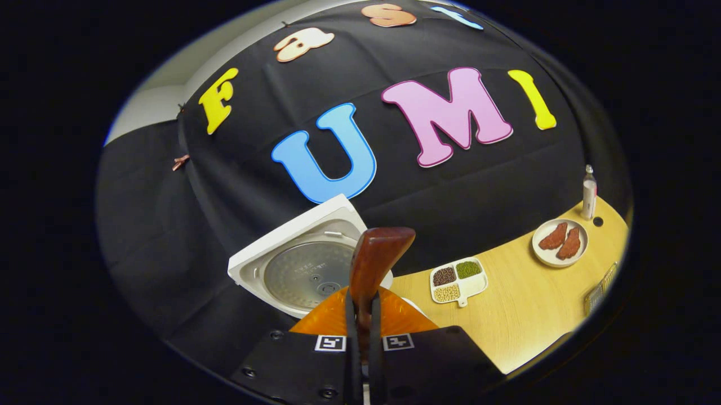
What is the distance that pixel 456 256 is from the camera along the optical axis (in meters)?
0.607

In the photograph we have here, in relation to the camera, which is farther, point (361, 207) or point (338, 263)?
point (361, 207)

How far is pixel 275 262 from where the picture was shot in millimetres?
222

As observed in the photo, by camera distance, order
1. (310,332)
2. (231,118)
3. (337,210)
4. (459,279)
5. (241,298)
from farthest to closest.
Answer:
(241,298) → (231,118) → (459,279) → (337,210) → (310,332)

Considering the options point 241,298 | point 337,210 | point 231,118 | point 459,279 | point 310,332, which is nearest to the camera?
point 310,332

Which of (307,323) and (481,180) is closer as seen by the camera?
(307,323)

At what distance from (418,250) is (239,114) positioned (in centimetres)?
88.5

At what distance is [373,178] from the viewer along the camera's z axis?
551 millimetres

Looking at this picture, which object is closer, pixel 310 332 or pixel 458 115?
pixel 310 332

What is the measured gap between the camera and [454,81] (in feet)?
1.227

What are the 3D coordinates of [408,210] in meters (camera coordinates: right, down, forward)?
(0.148, 0.016, 0.572)

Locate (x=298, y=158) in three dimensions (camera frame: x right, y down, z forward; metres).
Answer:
(-0.203, -0.171, 0.530)

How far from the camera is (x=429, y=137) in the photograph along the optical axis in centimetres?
47.3

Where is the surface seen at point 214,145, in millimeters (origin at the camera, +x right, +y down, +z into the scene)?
(-605, -283, 510)

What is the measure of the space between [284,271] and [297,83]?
63.2cm

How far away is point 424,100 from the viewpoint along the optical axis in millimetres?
428

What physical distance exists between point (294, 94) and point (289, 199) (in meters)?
0.415

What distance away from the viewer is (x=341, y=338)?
63mm

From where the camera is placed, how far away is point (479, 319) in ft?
0.881

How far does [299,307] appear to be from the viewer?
0.851ft

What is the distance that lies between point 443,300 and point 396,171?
0.442 m

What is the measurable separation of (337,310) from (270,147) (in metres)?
0.592

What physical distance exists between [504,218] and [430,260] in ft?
1.102
